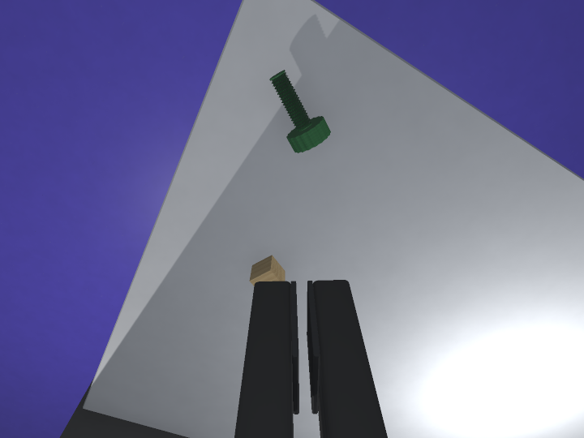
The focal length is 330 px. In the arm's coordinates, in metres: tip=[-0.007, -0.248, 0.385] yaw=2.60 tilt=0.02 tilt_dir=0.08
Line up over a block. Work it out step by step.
Block: at (267, 271)
Going straight down, the gripper lands at: (295, 111)
Gap right in the picture ~ -0.042 m
Gap up in the picture ~ -0.219 m
Picture right, in the arm's axes = (cos(yaw), sin(yaw)) = (cos(2.60), sin(2.60)) = (-0.857, 0.516)
Picture up, in the arm's axes = (-sin(yaw), cos(yaw)) = (-0.516, -0.857)
Move = gap right * picture right + gap up * picture up = -0.042 * (-0.857, 0.516) + (-0.219) * (-0.516, -0.857) = (0.149, 0.166) m
Target = tip + move = (-0.007, -0.248) + (0.149, 0.166) = (0.142, -0.082) m
Distance to move = sqrt(0.149**2 + 0.166**2) = 0.223 m
Lined up before moving (within 0.02 m)? 0.223 >= 0.02, so no
